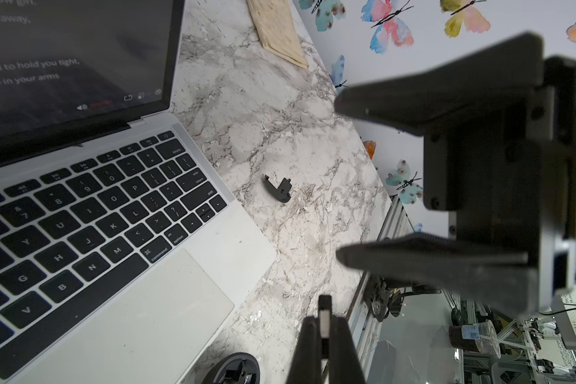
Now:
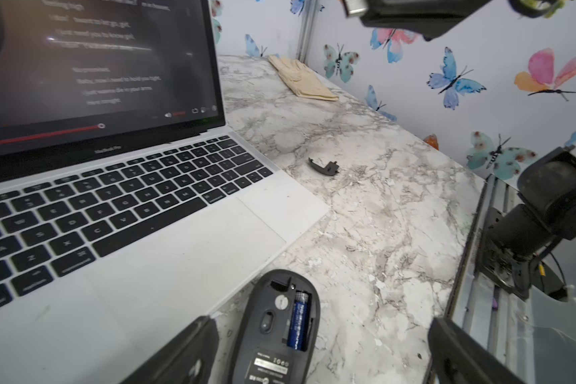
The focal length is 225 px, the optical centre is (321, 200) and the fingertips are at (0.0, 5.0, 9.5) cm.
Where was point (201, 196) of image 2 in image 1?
[139, 252]
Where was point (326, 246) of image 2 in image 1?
[266, 296]
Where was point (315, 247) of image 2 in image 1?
[257, 298]
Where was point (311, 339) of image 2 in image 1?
out of view
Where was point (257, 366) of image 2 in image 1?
out of view
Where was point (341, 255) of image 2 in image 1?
[277, 303]
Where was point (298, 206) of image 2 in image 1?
[249, 256]
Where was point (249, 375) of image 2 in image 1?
out of view
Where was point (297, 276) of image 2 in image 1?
[247, 362]
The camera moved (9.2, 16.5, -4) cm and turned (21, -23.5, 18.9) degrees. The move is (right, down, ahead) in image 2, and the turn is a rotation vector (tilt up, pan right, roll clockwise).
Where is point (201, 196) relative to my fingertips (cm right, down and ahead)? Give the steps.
Match in image 1: (139, 252)
Lens distortion: small
Without the rotation = (139, 252) rotated by (-21, 23.5, -18.9) degrees = (276, 374)
Disparity in y = 374 - 196 = 178 px
Pixels from centre = 374 - 200 = 174 px
Depth = (focal length × move down - pixels from centre × move ahead) / disparity = (225 × 16.5 - 174 × (-4)) / 178 = (3712.5 - (-696)) / 178 = 4408.5 / 178 = 24.8 cm
Right of the camera ≈ -13.3 cm
Down from the camera ≈ -0.3 cm
From the fingertips = (right, down, depth) - fingertips = (-13.3, -0.3, 24.8) - (0.0, 5.0, 9.5) = (-13.3, -5.3, 15.3) cm
Between the fingers? no
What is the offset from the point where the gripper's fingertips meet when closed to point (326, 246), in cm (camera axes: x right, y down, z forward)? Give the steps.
Match in image 1: (266, 296)
Lens distortion: small
Without the rotation = (266, 296) rotated by (-21, 23.5, -18.9) degrees = (419, 421)
Disparity in y = 421 - 246 = 175 px
Pixels from centre = 421 - 200 = 221 px
Depth = (focal length × move down - pixels from centre × move ahead) / disparity = (225 × 16.5 - 221 × (-4)) / 175 = (3712.5 - (-884)) / 175 = 4596.5 / 175 = 26.3 cm
Right of the camera ≈ 0.5 cm
Down from the camera ≈ 5.0 cm
From the fingertips = (right, down, depth) - fingertips = (0.5, 5.0, 26.3) - (0.0, 5.0, 9.5) = (0.5, 0.0, 16.8) cm
Between the fingers? no
